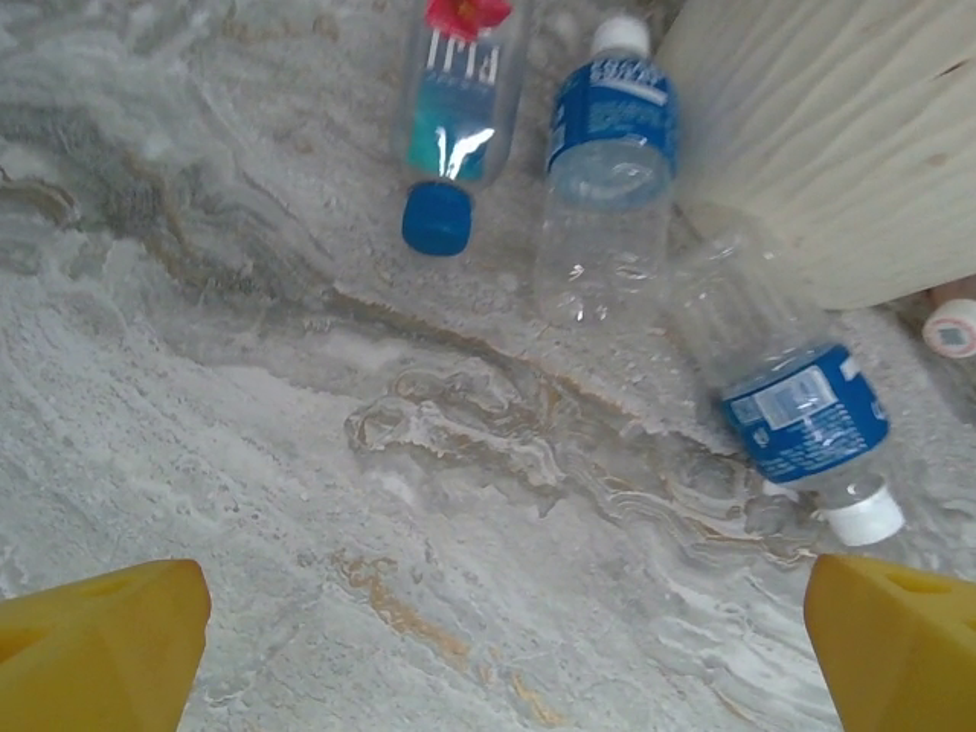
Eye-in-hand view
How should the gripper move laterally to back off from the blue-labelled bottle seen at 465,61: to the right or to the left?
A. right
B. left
A.
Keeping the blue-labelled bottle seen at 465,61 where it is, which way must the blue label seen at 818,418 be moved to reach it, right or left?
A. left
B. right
A.
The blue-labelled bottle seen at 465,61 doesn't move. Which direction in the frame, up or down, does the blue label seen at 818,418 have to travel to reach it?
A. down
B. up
B.
